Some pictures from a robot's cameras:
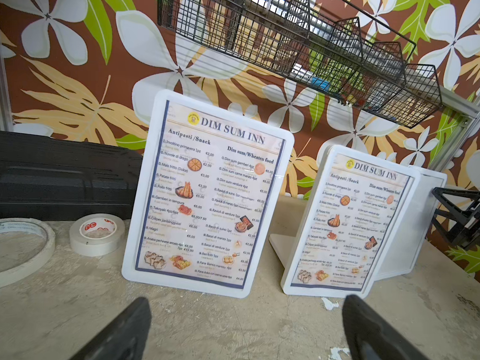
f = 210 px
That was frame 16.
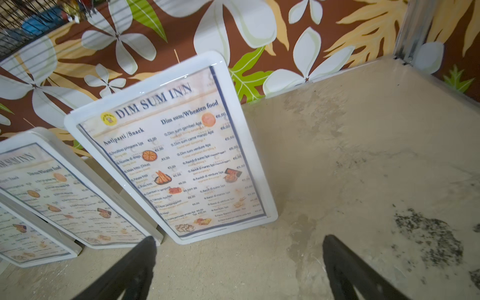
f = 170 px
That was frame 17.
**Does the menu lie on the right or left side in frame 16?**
right

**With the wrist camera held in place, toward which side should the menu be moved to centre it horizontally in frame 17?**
right

